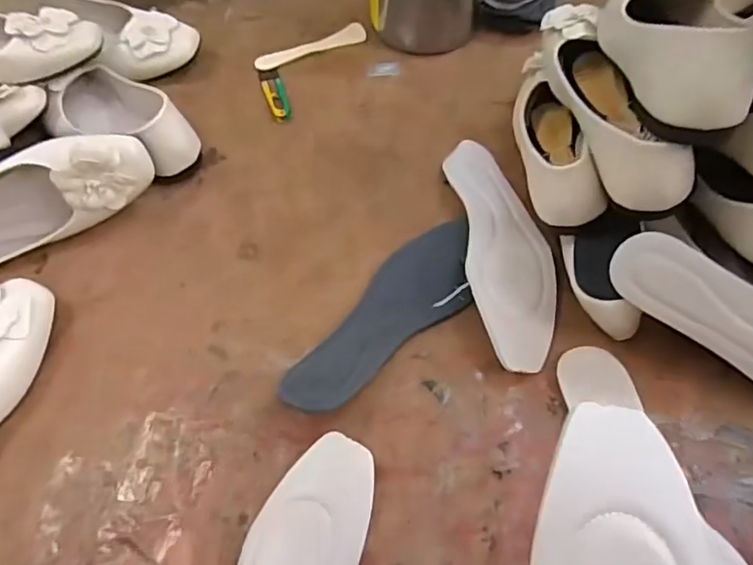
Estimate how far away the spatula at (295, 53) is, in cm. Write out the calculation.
Edges: (253, 64), (365, 30)
Physical size ≈ 14.4 cm
Apparent size = √((365 - 253)² + (64 - 30)²) = 117 px
Focal length ≈ 550 px
Depth = focal length · physical size / apparent size = 550 · 14.4 / 117 = 67.7 cm
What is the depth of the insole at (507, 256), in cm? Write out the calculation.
Edges: (480, 144), (532, 373)
Physical size ≈ 21.4 cm
Apparent size = √((532 - 480)² + (373 - 144)²) = 235 px
Depth = focal length · physical size / apparent size = 550 · 21.4 / 235 = 50.1 cm
